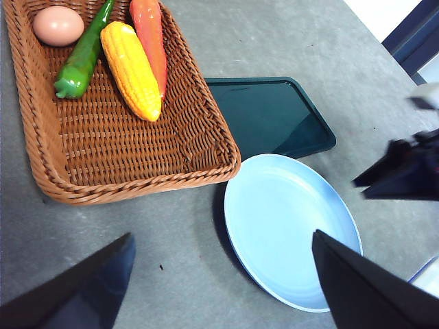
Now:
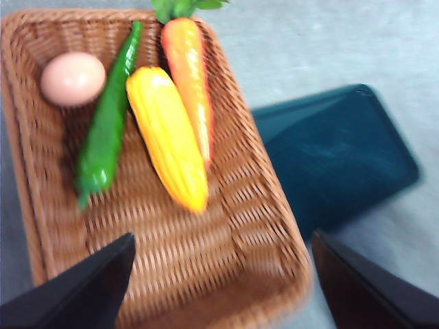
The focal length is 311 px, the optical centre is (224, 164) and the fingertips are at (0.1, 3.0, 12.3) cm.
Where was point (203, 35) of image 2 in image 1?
[161, 11]
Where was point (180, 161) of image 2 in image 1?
[140, 80]
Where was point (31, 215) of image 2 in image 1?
[26, 94]
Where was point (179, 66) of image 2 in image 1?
[142, 25]
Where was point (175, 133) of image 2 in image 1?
[137, 62]
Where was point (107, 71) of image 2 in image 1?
[85, 25]
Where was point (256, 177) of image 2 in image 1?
[200, 102]
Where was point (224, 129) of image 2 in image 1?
[175, 73]
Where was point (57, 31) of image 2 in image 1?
out of view
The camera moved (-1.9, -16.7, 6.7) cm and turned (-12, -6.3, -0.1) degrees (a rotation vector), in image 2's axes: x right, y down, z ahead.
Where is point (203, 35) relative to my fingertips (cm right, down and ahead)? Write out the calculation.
Same point in image 1: (161, 11)
Lens distortion: small
Corrected for the turn = (161, 11) rotated by (12, 6.3, 0.1) degrees = (190, -77)
Disparity in y = -77 - 35 = -112 px
Pixels from centre = -77 - 164 = -241 px
Depth = (focal length * move down - pixels from centre * move ahead) / disparity = (311 * (-16.7) - (-241) * 6.7) / (-112) = (-5193.7 - (-1614.7)) / (-112) = -3579 / (-112) = 32.0 cm
Right of the camera = (x - centre x) * depth / focal length = (203 - 224) * 32.0 / 311 = -2.2 cm
Down from the camera = (y - centre y) * depth / focal length = (35 - 164) * 32.0 / 311 = -13.3 cm
From the fingertips = (right, down, depth) - fingertips = (-2.2, -13.3, 32.0) - (0.1, 3.0, 12.3) = (-2.3, -16.3, 19.7) cm
Between the fingers? no
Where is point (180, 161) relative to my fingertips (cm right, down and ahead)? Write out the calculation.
Same point in image 1: (140, 80)
Lens distortion: small
Corrected for the turn = (140, 80) rotated by (12, 6.3, 0.1) degrees = (171, 8)
Disparity in y = 8 - 161 = -153 px
Pixels from centre = 8 - 164 = -156 px
Depth = (focal length * move down - pixels from centre * move ahead) / disparity = (311 * (-16.7) - (-156) * 6.7) / (-153) = (-5193.7 - (-1045.2)) / (-153) = -4148.5 / (-153) = 27.1 cm
Right of the camera = (x - centre x) * depth / focal length = (180 - 224) * 27.1 / 311 = -3.8 cm
Down from the camera = (y - centre y) * depth / focal length = (161 - 164) * 27.1 / 311 = -0.3 cm
From the fingertips = (right, down, depth) - fingertips = (-3.8, -0.3, 27.1) - (0.1, 3.0, 12.3) = (-3.9, -3.3, 14.8) cm
Between the fingers? no
